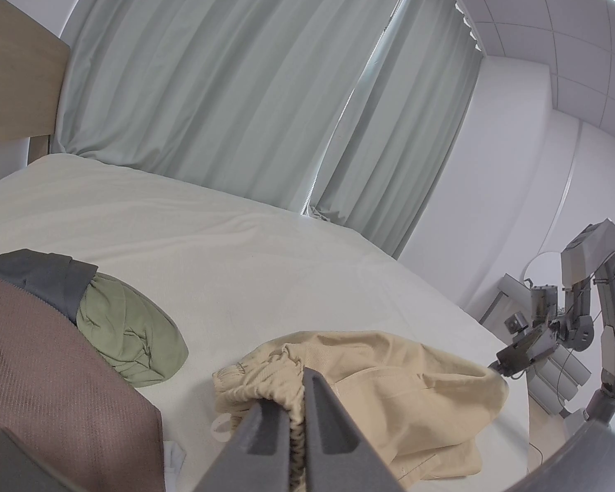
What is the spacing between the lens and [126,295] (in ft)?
0.607

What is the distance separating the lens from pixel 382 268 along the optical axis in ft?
3.184

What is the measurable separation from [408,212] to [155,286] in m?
2.154

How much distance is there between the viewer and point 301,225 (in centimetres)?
105.1

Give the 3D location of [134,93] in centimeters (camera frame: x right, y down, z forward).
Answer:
(-71.9, -67.0, 63.0)

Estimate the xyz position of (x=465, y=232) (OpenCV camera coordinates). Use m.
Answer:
(1.518, -0.147, 1.810)

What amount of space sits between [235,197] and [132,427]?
3.483ft

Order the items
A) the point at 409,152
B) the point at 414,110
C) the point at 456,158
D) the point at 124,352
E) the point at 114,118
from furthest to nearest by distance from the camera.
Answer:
1. the point at 456,158
2. the point at 409,152
3. the point at 414,110
4. the point at 114,118
5. the point at 124,352

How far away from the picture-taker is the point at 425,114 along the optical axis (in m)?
1.523

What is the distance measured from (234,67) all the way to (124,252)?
1.000 meters

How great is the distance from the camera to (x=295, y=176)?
1275 mm

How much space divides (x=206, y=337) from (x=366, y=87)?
1550 mm

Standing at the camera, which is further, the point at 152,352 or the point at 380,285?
the point at 380,285

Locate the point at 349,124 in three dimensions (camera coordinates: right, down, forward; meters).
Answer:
(0.274, -0.769, 1.257)

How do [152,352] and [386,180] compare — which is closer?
[152,352]

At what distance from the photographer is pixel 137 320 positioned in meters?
0.169

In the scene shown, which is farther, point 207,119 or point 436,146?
point 436,146

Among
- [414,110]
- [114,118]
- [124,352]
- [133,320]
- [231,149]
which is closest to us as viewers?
[124,352]

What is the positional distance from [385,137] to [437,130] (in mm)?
705

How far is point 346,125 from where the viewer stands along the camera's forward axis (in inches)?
49.47

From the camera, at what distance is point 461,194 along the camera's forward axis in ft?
6.036

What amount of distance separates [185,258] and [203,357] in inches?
8.70

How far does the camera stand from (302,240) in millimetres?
819
